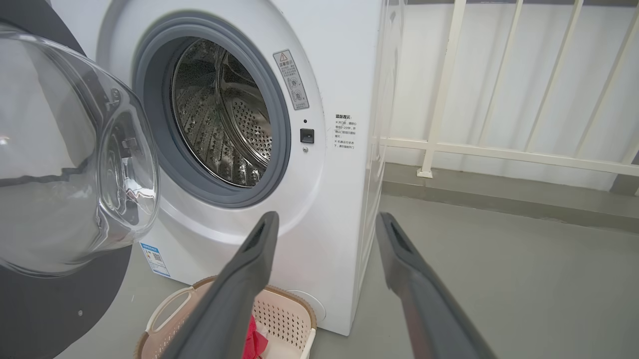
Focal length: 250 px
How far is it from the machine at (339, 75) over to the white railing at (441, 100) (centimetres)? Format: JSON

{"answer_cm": 93.9}

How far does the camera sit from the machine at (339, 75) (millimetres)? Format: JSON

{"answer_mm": 308}

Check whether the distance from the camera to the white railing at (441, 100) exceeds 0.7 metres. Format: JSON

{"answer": true}

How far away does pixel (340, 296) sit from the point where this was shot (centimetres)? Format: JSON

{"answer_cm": 49.5}

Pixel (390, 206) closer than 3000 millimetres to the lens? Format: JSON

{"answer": true}

